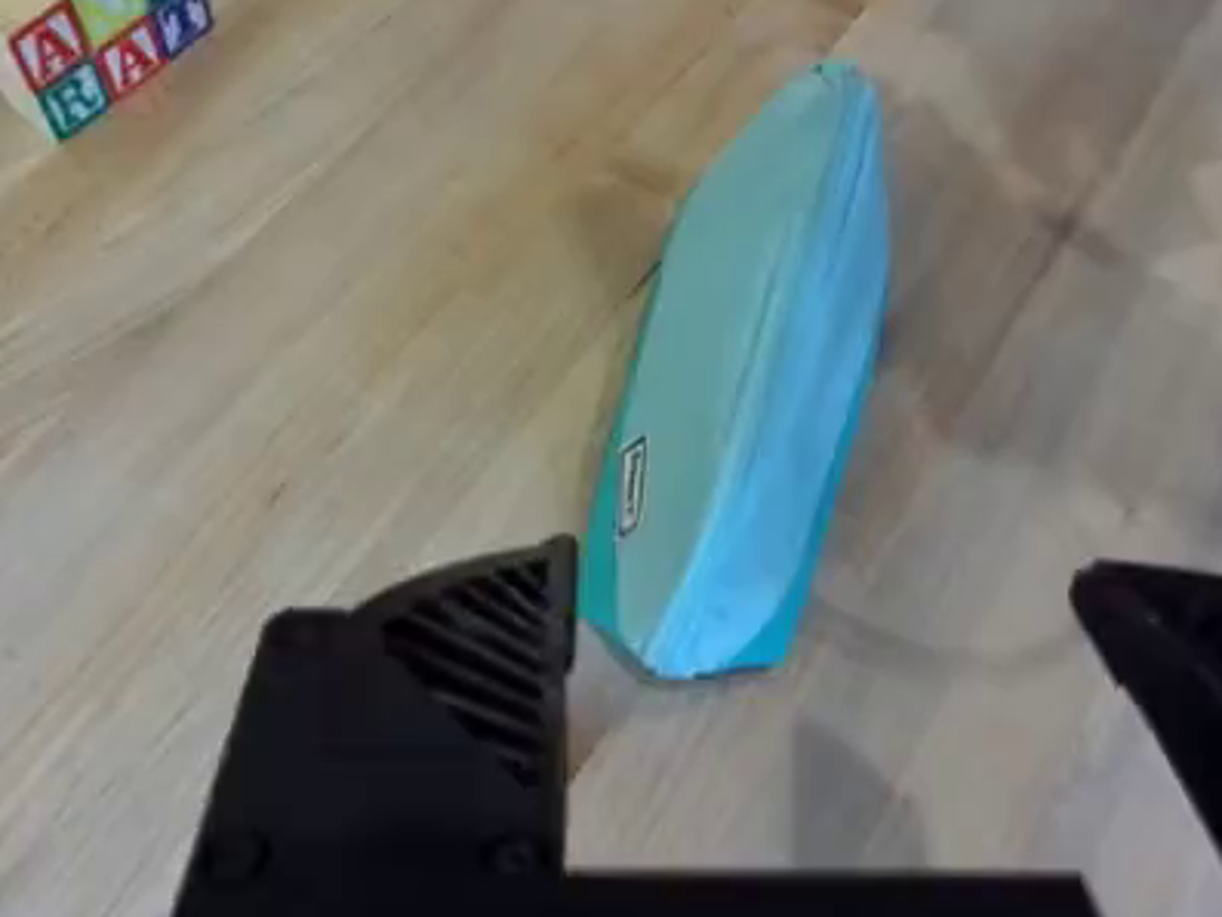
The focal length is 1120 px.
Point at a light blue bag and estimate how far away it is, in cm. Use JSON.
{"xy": [755, 346], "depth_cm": 33.8}
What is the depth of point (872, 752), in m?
0.387
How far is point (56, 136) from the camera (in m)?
0.459
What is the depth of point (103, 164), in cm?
46.1
